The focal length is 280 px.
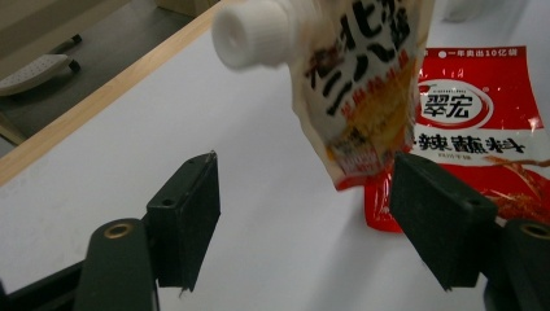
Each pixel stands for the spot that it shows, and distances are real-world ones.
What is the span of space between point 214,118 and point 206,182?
10.41 inches

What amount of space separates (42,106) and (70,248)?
5.296 feet

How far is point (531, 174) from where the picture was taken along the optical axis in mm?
221

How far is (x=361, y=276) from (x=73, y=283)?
0.200m

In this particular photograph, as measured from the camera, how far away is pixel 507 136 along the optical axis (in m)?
0.259

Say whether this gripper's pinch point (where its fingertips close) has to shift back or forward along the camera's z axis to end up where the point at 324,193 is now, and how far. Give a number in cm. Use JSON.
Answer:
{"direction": "forward", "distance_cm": 14.6}

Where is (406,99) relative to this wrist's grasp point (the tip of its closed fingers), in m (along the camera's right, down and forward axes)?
(0.053, -0.035, 0.021)

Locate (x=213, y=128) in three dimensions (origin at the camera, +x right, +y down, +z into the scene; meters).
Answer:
(-0.073, -0.032, 0.331)

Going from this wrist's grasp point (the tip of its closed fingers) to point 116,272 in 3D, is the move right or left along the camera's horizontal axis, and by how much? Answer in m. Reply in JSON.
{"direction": "left", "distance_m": 0.040}

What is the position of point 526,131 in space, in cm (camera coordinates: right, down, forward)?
(23.2, -2.2, 25.8)

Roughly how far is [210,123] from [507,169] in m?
0.291

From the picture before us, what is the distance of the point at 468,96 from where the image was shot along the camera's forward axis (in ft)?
0.942

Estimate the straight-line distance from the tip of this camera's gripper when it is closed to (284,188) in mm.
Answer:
158

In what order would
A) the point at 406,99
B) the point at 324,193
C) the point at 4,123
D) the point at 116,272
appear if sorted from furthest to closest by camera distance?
1. the point at 4,123
2. the point at 324,193
3. the point at 406,99
4. the point at 116,272

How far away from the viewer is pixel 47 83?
158.2 cm

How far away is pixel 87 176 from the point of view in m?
0.320

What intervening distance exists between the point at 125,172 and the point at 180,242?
0.933 feet

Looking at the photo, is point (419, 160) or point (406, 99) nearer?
point (419, 160)

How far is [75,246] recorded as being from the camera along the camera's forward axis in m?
0.270

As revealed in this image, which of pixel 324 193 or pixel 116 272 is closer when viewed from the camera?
pixel 116 272

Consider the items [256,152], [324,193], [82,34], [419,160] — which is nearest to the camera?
[419,160]

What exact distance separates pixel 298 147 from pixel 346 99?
16.7cm

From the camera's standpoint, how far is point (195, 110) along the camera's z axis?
1.162ft

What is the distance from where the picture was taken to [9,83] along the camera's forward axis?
1427 millimetres

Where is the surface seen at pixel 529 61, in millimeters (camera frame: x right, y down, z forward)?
(283, -105, 311)

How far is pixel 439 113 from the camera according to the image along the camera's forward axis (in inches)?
11.32

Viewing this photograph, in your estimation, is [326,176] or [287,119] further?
[287,119]
